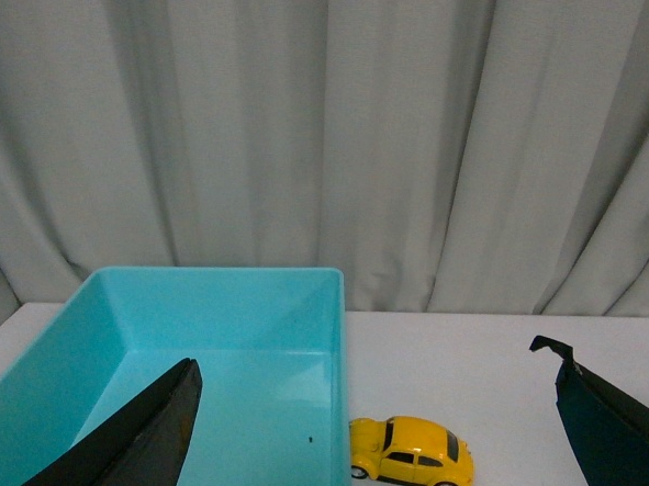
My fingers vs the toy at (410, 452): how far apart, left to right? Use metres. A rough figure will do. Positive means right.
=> 0.05
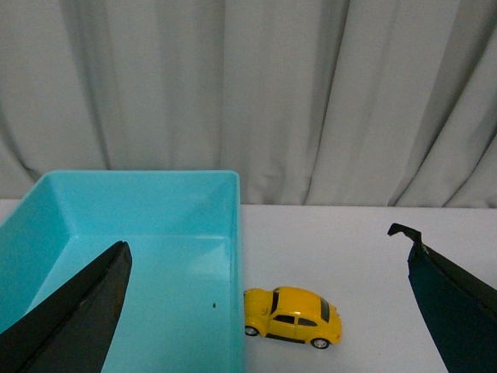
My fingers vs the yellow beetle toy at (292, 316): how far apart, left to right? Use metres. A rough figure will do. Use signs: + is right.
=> 0.05
